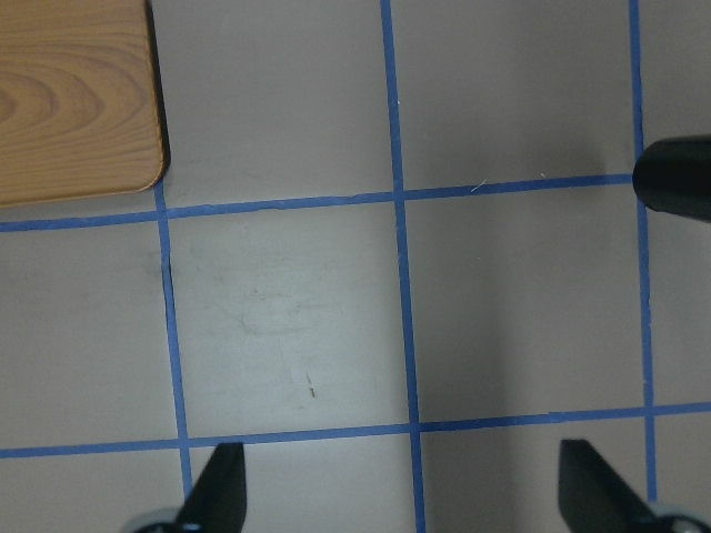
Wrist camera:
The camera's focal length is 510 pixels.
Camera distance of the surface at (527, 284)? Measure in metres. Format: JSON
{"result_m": 0.522}
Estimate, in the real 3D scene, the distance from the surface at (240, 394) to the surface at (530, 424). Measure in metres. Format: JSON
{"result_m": 0.302}
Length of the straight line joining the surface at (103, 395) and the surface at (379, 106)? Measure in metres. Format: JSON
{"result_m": 0.413}
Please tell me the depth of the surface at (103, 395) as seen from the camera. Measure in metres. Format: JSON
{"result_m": 0.537}
